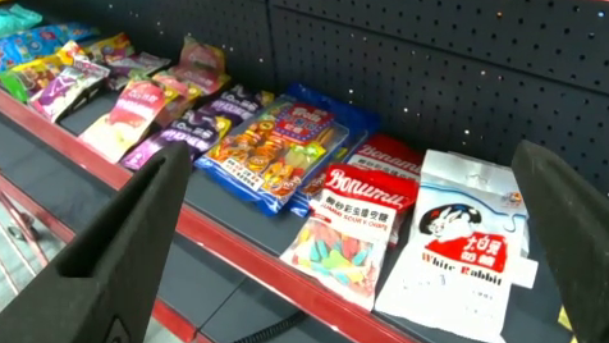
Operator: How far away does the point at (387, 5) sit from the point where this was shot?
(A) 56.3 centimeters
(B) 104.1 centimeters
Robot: (A) 56.3 centimeters
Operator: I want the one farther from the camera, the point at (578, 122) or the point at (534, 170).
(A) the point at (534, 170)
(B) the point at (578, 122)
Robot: (B) the point at (578, 122)
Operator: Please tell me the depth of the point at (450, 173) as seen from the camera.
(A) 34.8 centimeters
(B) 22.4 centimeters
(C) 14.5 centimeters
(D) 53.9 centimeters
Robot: (D) 53.9 centimeters
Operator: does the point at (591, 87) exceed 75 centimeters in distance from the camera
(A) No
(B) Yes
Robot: (A) No
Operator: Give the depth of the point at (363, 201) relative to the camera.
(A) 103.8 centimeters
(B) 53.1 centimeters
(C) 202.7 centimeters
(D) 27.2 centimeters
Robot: (B) 53.1 centimeters
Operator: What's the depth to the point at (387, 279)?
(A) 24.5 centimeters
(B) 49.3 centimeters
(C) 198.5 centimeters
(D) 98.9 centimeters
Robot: (B) 49.3 centimeters
